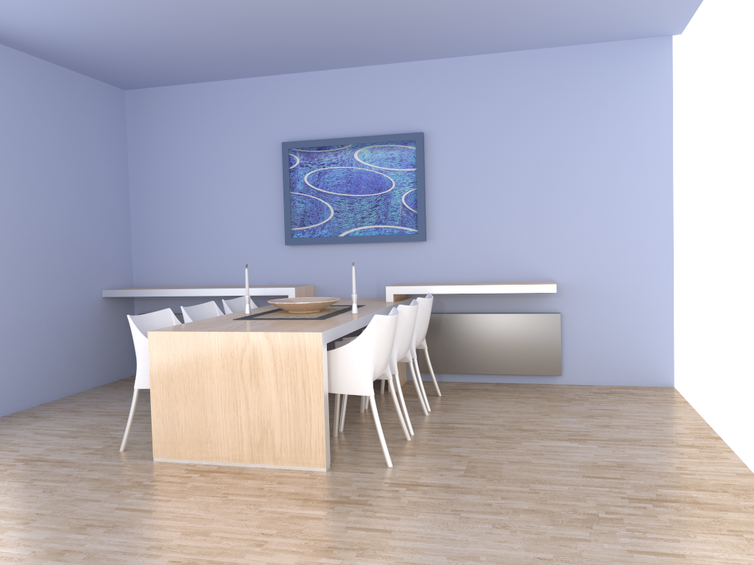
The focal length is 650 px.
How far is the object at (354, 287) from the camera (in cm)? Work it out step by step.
Endpoints: (353, 262), (355, 313)
Real span ≈ 33.4 cm
Apparent span = sqrt((355 - 353)^2 + (313 - 262)^2) = 51 px
Distance from the camera = focal length * real span / apparent span = 650 * 33.4 / 51 = 425.7 cm
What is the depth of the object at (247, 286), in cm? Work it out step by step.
Endpoints: (247, 265), (247, 314)
Real span ≈ 33.7 cm
Apparent span = 314 - 265 = 49 px
Distance from the camera = focal length * real span / apparent span = 650 * 33.7 / 49 = 447.0 cm
